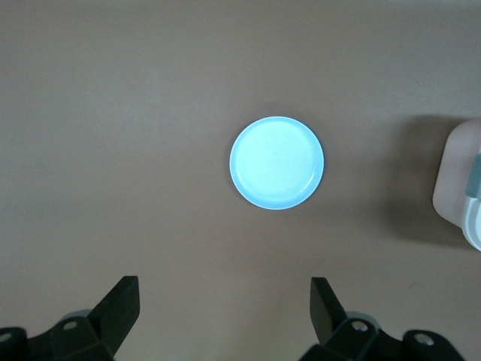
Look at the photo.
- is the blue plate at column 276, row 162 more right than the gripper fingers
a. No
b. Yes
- b
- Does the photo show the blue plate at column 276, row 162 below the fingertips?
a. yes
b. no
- b
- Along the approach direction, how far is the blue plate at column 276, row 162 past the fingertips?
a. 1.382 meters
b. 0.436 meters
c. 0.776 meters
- b
